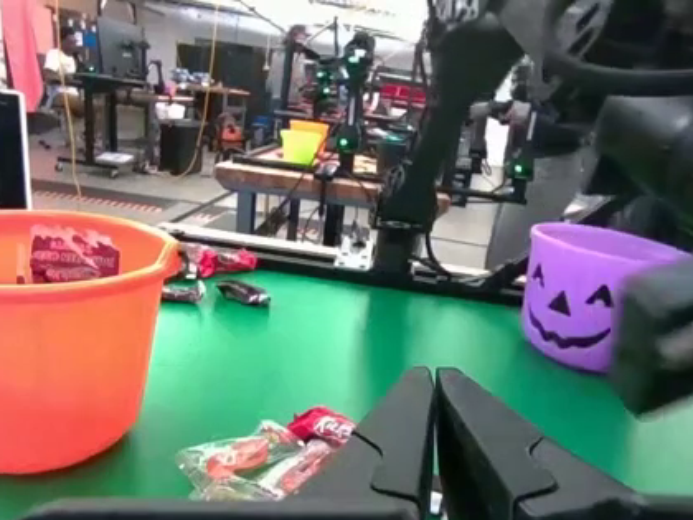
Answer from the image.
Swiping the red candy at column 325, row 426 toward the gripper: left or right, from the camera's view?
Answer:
Right
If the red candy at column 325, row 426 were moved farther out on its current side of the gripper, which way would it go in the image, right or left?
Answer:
Left
